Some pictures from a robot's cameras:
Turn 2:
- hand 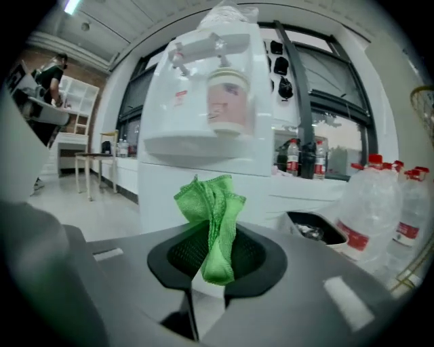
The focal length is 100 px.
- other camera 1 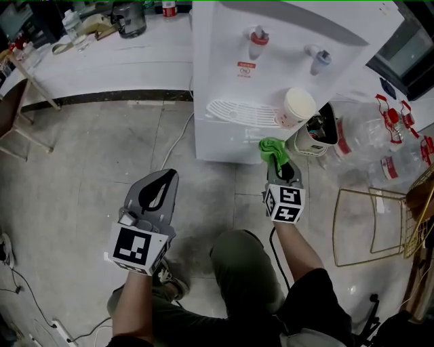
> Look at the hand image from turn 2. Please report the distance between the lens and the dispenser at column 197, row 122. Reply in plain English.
From where the picture was taken, the dispenser at column 197, row 122 is about 7.5 in away.
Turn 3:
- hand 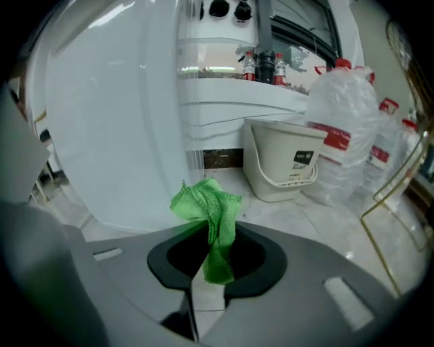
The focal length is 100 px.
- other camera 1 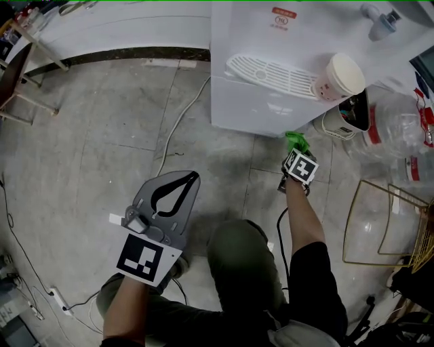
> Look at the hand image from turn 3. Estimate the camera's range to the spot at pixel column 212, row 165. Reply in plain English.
From the lens, the spot at pixel column 212, row 165 is about 18.7 in away.
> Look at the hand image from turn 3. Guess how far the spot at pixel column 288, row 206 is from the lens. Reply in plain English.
The distance from the camera to the spot at pixel column 288, row 206 is 10.5 in.
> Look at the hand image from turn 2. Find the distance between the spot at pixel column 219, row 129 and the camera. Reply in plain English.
The spot at pixel column 219, row 129 has a depth from the camera of 4.9 in.
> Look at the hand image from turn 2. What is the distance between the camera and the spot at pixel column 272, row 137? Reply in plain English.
The camera depth at the spot at pixel column 272, row 137 is 5.4 in.
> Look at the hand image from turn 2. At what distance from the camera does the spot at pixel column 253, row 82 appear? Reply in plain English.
Judging by eye, the spot at pixel column 253, row 82 is 5.4 in from the camera.
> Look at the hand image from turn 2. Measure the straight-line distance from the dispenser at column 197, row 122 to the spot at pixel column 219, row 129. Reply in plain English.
The distance from the dispenser at column 197, row 122 to the spot at pixel column 219, row 129 is 3.6 in.
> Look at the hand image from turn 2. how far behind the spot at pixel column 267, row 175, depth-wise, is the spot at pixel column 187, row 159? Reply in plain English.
The additional distance from the camera to the spot at pixel column 187, row 159, beyond the spot at pixel column 267, row 175, is 1.1 in.
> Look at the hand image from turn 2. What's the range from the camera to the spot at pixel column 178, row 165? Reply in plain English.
The spot at pixel column 178, row 165 appears at a camera distance of 6.9 in.
